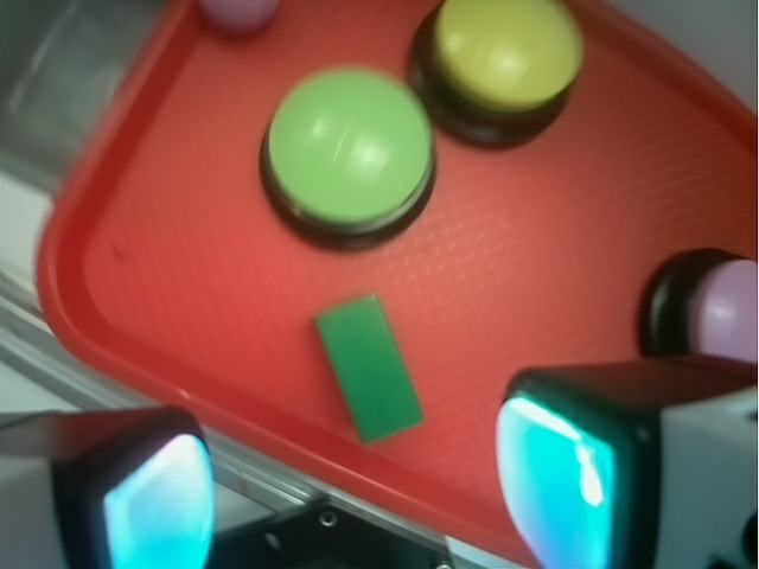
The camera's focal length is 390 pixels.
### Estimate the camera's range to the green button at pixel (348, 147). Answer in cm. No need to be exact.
16 cm.

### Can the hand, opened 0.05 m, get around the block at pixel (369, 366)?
Yes.

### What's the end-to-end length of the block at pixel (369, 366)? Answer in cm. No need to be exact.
6 cm.

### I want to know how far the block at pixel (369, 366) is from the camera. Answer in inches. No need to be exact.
6 in.

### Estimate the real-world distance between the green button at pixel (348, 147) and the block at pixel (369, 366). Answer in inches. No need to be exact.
4 in.

